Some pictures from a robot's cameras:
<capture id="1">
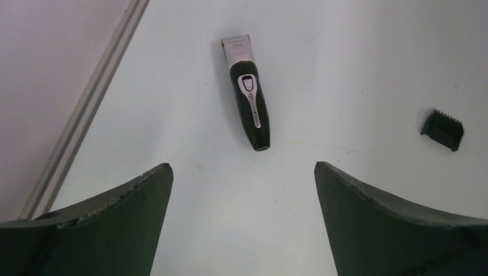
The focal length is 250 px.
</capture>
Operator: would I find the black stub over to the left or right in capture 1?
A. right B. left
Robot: A
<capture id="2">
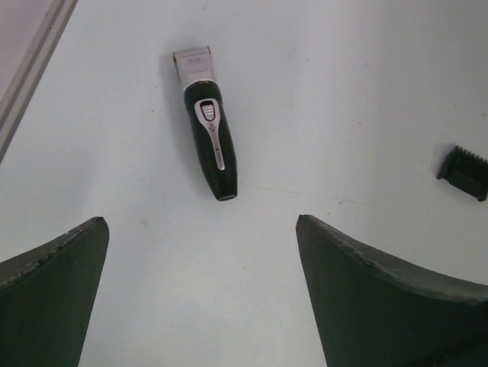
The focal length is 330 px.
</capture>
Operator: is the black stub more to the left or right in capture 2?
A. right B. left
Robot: A
